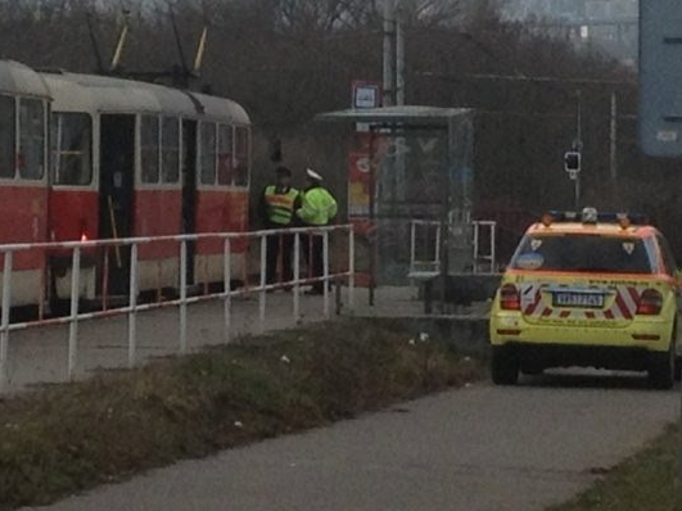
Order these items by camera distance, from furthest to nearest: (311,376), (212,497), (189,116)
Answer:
(189,116)
(311,376)
(212,497)

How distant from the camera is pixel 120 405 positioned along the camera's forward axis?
16176 mm

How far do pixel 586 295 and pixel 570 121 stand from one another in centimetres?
4900

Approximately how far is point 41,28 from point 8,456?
50140 mm

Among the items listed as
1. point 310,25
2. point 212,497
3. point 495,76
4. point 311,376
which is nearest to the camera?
point 212,497

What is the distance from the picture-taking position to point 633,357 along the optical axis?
2376 centimetres

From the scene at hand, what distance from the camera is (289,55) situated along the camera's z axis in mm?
71749

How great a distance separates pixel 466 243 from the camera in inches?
1266

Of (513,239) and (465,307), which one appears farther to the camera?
(513,239)

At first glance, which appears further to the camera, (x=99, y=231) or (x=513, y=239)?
(x=513, y=239)

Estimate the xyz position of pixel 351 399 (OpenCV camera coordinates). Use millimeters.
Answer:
(84, 1183, 20848)

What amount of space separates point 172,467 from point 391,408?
5979 mm

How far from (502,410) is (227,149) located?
1617 centimetres

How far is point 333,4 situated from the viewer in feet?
247

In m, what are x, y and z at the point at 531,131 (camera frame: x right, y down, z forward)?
(5.20, -3.39, 69.74)

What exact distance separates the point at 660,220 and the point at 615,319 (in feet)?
145

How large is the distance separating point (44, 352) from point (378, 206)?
37.0 ft

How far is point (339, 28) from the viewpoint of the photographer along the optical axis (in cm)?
7476

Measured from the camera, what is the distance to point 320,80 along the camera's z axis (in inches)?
2800

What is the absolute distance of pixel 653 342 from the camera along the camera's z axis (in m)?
23.7

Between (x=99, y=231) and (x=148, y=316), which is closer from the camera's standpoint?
(x=148, y=316)

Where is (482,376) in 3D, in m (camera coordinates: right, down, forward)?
(1.41, 1.21, 25.48)

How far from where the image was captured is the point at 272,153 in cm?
3883
